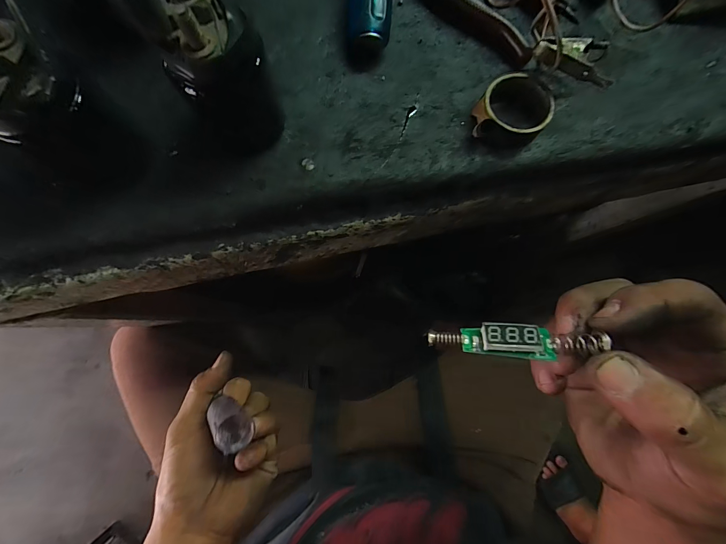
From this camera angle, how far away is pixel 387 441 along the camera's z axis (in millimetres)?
413

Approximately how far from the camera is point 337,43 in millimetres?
226

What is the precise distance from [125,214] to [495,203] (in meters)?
0.257

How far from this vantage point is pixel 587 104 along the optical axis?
0.733ft

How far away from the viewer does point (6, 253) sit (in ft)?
0.672

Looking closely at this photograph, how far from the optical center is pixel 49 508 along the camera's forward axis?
99.9 centimetres

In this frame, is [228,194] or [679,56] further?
[679,56]

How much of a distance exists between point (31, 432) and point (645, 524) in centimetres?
145.6

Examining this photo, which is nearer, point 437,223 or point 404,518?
point 437,223

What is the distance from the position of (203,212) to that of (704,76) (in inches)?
14.06

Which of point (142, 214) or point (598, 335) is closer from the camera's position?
point (598, 335)

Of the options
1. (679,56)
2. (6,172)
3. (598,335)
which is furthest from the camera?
(679,56)

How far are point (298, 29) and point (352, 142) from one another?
0.091 m

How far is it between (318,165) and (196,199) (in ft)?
0.263

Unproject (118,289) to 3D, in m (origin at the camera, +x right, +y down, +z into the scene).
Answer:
(-0.181, 0.013, 0.244)

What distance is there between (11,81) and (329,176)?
14.7cm

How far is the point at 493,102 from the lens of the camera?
0.740 feet

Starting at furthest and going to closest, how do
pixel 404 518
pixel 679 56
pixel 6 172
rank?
pixel 404 518, pixel 679 56, pixel 6 172

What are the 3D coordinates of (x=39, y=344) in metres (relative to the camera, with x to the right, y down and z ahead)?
(-0.987, 0.222, 1.006)

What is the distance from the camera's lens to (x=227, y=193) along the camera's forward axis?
20.8cm

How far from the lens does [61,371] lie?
3.381 feet

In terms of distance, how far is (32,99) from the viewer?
139mm

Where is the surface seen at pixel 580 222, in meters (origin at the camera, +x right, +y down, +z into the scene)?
(0.408, -0.093, 0.617)
